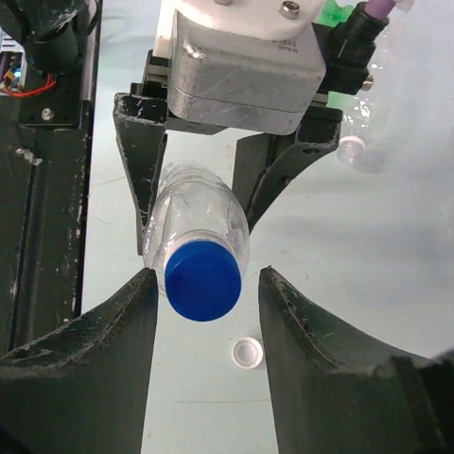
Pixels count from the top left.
Project the fingertip-to-white cap at pixel (248,349) vector onto the approach axis: how long is it? -> about 8.6 cm
How far from the tips of my gripper is the blue cap at pixel (203,274)? -> about 0.2 cm
How far do the fingertips need to slide left or right to match up with the white cap at pixel (248,349)? -> right 4.1 cm
